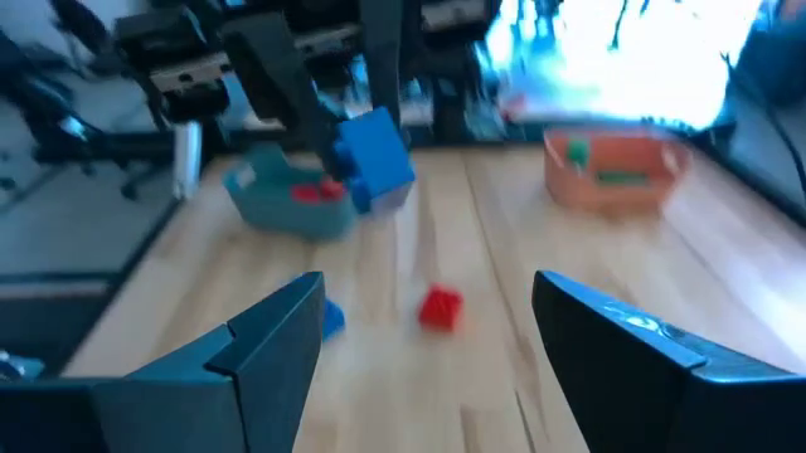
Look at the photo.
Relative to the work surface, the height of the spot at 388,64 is 9.3 inches.
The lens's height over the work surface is 11.3 inches.
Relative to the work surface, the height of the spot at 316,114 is 8.8 inches.
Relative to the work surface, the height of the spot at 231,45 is 9.7 inches.
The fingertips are 8.1 inches off the work surface.
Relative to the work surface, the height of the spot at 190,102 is 8.3 inches.
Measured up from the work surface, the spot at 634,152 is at 1.4 inches.
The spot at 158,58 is 9.3 inches above the work surface.
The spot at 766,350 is 0.0 inches above the work surface.
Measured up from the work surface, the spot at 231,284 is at 0.0 inches.
